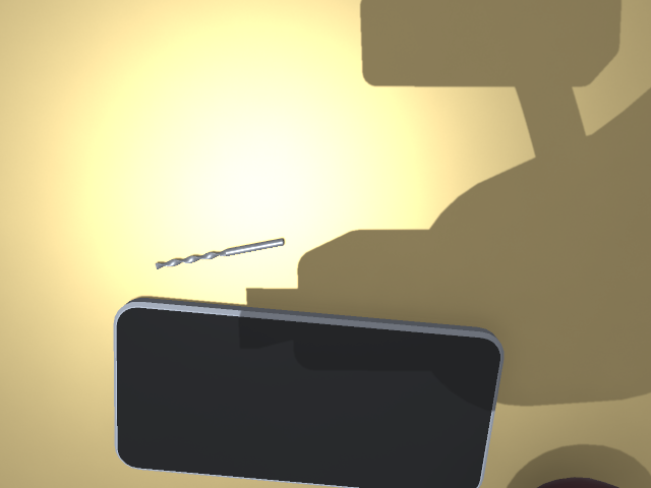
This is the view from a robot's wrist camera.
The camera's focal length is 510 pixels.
Please estimate how far the point at 590,422 lies from the point at 579,311. Use millimetres.
Approx. 52 millimetres.
Please estimate how far the phone at 302,395 lies from the point at 198,63. Use millimetres.
Approx. 138 millimetres.
Please estimate how far the point at 450,452 lies from the point at 366,239. Use millimetres.
Approx. 98 millimetres.
Please estimate how far the point at 6,18 lies from the point at 407,330. Use millimetres.
Approx. 193 millimetres.
From where this photo was taken, how far away is the phone at 302,395? Use millimetres.
Approx. 210 millimetres.
What distance is the point at 590,422 from the camera at? Use millimetres.
Approx. 216 millimetres.
I'd like the distance from the camera to the point at 198,63. Use millimetres.
Approx. 191 millimetres.
Find the depth of the point at 579,311. Use millimetres.
Approx. 206 millimetres.
